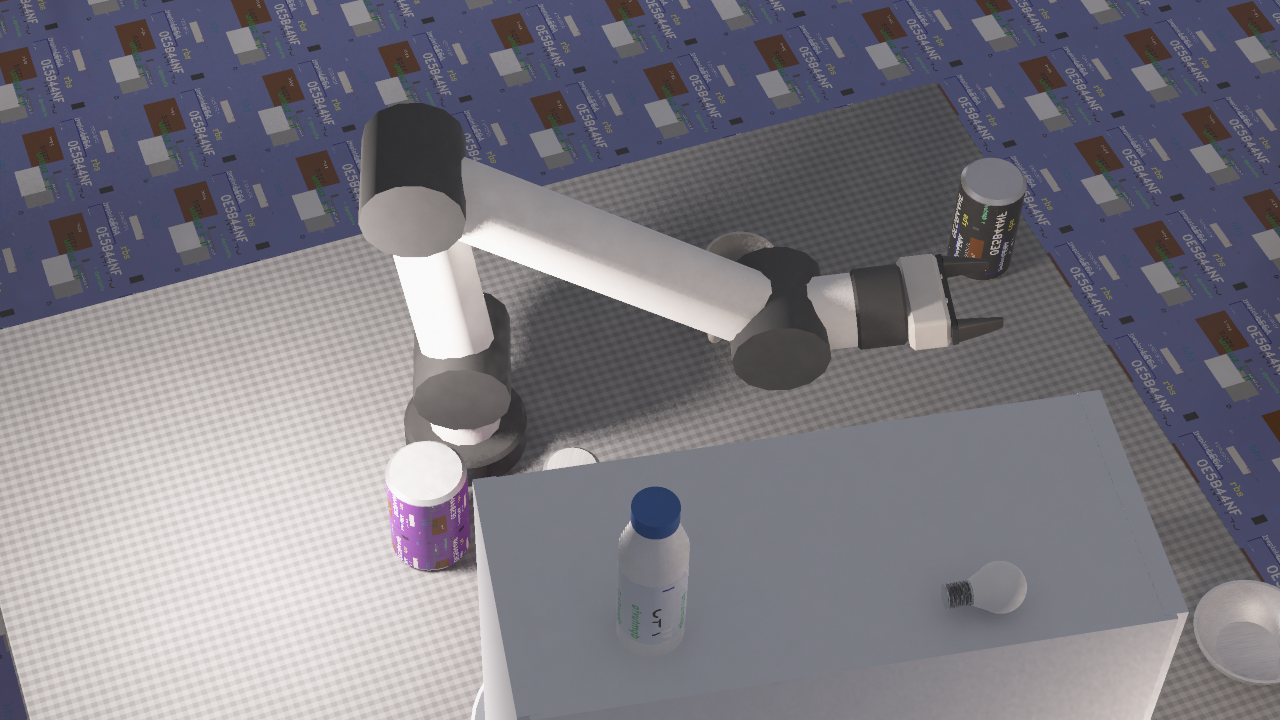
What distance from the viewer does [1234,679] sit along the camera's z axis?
2172 millimetres

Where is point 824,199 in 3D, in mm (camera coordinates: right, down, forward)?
(196, -170, 2565)

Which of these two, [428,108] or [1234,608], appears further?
[1234,608]

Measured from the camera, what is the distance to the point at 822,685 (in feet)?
5.062

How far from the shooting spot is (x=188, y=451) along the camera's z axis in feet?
7.664

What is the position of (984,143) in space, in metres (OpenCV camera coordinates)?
(0.523, -0.329, 3.671)

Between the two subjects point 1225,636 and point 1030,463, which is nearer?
point 1030,463

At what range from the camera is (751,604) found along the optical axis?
1565mm

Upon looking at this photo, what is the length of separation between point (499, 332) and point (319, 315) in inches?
11.07

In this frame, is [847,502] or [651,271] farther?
[651,271]

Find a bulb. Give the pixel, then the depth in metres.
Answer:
(988, 589), 1.543 metres

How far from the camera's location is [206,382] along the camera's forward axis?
94.10 inches

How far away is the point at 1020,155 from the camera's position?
3657 mm

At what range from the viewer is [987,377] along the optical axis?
7.926 ft

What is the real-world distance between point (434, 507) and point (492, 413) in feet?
0.389

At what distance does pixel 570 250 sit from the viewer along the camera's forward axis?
209.8 cm

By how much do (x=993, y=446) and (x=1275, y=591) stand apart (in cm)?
68.5

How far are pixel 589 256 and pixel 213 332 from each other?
0.508m
